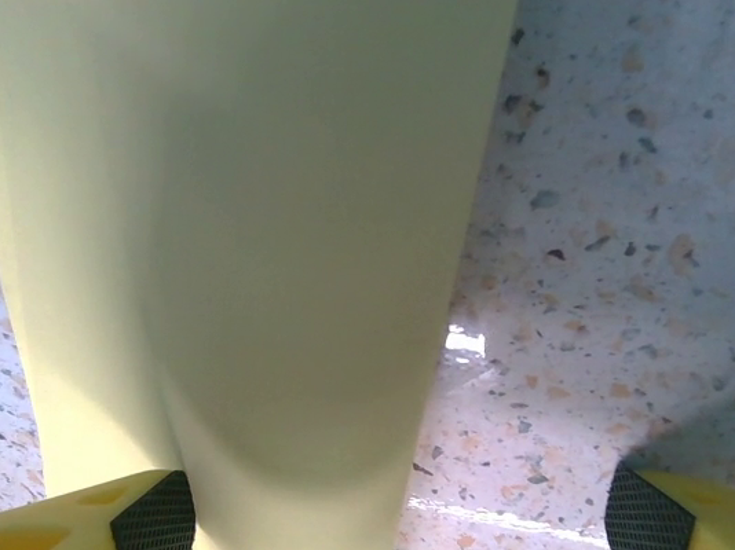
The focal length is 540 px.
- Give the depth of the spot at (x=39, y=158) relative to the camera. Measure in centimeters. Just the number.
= 9.2
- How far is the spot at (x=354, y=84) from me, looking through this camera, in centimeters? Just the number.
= 7.3
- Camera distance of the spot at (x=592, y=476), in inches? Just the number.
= 3.5
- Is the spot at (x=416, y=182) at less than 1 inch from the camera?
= No.
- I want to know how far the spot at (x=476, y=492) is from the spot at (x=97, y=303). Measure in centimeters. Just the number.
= 7.8
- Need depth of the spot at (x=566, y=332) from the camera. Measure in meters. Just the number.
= 0.080
